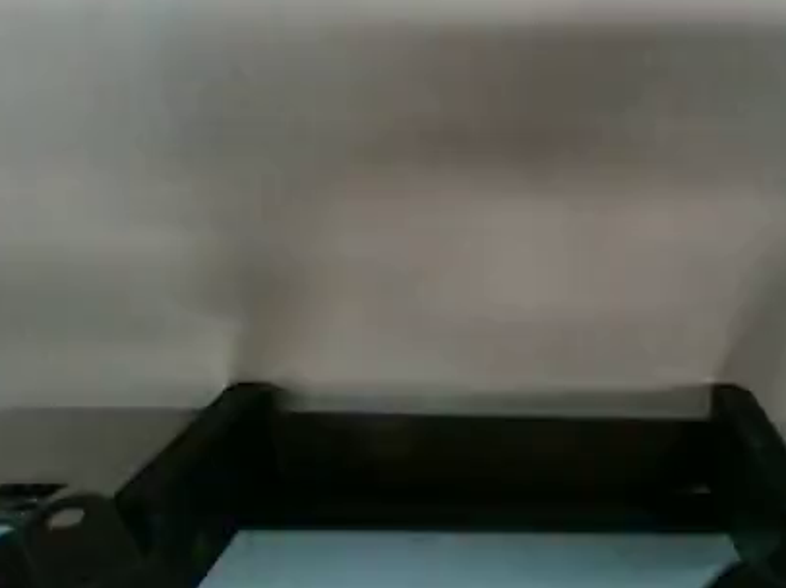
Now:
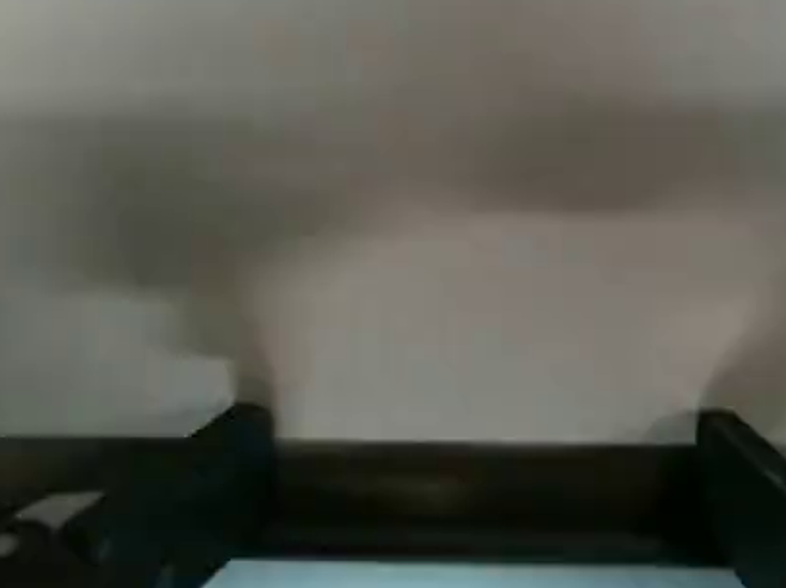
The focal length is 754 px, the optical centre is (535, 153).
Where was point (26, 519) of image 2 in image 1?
on the gripper
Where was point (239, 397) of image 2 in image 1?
on the gripper
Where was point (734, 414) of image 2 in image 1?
on the gripper
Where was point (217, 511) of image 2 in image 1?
on the gripper
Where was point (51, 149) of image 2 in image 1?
out of view
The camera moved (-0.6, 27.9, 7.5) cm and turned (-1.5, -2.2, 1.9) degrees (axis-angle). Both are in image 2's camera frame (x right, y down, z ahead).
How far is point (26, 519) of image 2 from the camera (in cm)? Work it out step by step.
Same point in image 1: it moves with the camera, so can't triangulate
Estimated depth ~ 9.6 cm
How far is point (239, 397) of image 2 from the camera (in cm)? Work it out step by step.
Same point in image 1: it moves with the camera, so can't triangulate
Estimated depth ~ 13.3 cm
